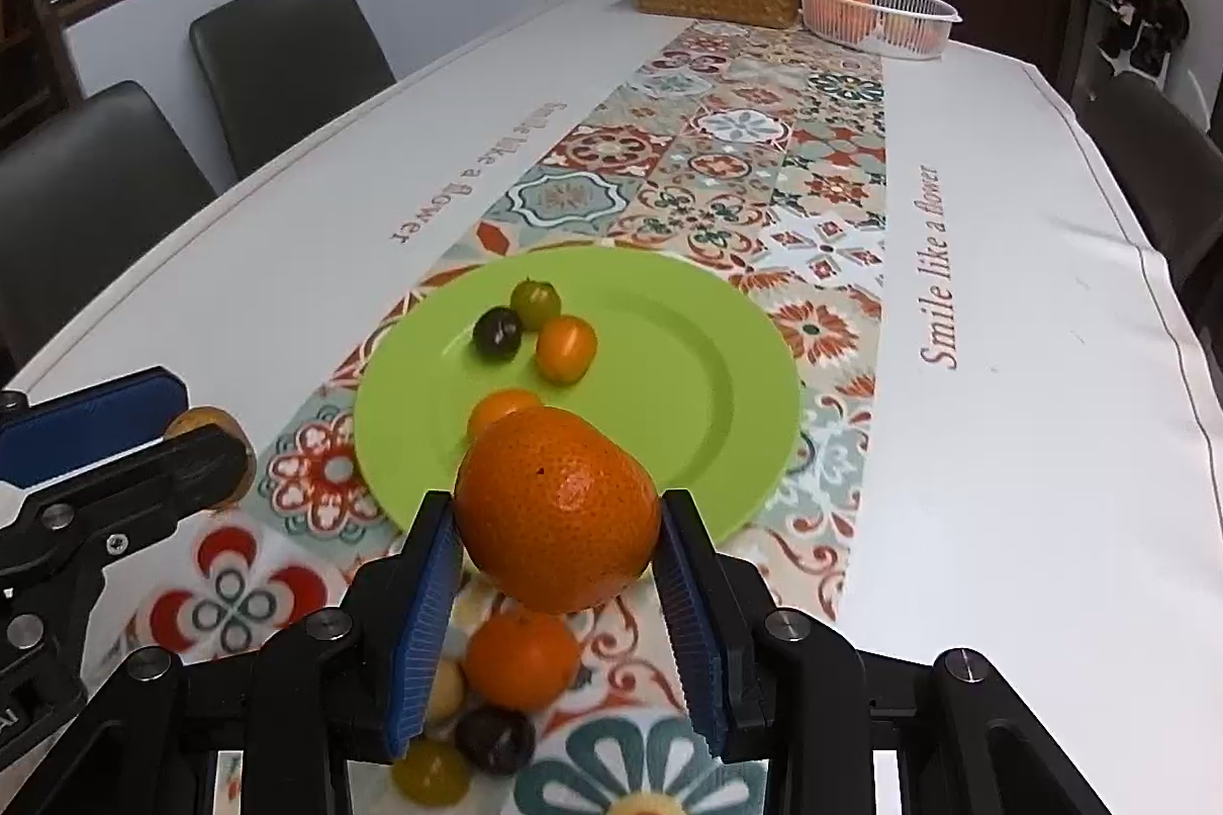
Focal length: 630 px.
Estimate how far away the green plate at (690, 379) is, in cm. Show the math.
Actual size ~ 22.0 cm
Edge pixels: (362, 381), (797, 398)
Size in the image = sqrt((797 - 362)**2 + (398 - 381)**2) = 435 px
Distance from the camera = focal length * actual size / size in the image = 630 * 22.0 / 435 = 31.9 cm
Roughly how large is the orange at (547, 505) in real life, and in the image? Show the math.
Actual size ~ 3.8 cm
Edge pixels: (478, 439), (629, 583)
Size in the image = sqrt((629 - 478)**2 + (583 - 439)**2) = 209 px
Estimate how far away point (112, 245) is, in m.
0.728
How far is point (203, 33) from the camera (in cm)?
86.3
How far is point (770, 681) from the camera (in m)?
0.070
